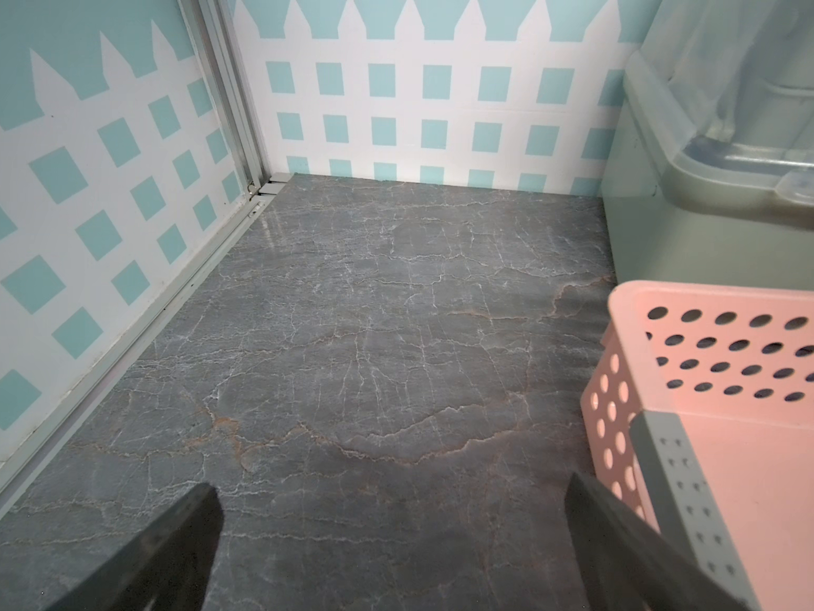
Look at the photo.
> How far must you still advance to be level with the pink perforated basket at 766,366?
0.082 m
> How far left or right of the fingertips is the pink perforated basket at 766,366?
right by 0.187 m
